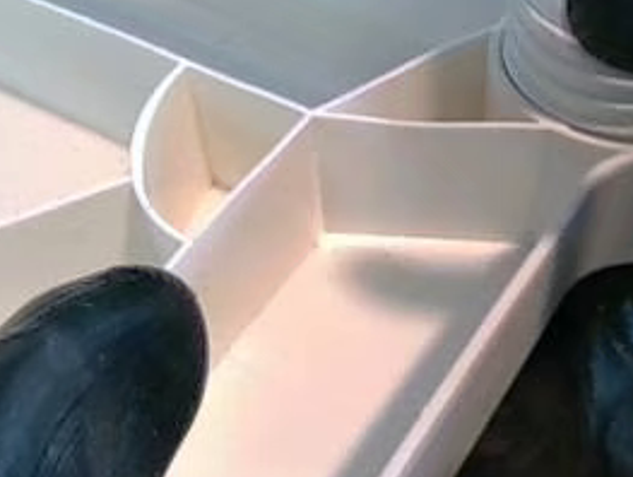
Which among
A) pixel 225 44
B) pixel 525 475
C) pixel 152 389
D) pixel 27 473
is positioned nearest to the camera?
pixel 27 473

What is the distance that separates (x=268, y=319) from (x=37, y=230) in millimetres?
37

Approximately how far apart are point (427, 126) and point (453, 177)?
1.1 cm

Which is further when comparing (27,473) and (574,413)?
(574,413)

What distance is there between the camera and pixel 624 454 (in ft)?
0.453

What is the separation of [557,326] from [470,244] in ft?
0.065

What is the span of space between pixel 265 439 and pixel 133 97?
0.235ft

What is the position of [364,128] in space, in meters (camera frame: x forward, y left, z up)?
(0.149, -0.007, 0.017)

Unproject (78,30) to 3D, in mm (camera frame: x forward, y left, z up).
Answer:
(179, 42, 37)

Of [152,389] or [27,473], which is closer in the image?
[27,473]

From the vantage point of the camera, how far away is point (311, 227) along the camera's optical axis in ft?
0.533

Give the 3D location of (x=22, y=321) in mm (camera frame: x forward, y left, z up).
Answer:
(79, 23, -7)

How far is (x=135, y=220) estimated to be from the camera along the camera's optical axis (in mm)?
151

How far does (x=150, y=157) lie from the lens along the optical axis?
0.518 feet

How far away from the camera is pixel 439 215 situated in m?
0.158

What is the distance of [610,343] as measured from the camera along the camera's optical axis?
15.2cm

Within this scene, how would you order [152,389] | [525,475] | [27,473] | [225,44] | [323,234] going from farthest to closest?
[225,44] → [323,234] → [525,475] → [152,389] → [27,473]

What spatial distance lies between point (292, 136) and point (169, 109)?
0.025m

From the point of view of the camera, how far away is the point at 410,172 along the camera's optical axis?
153 mm

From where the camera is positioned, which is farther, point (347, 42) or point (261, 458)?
point (347, 42)

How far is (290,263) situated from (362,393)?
1.09 inches

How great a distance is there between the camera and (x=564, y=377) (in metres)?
0.148

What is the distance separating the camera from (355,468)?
13.6cm
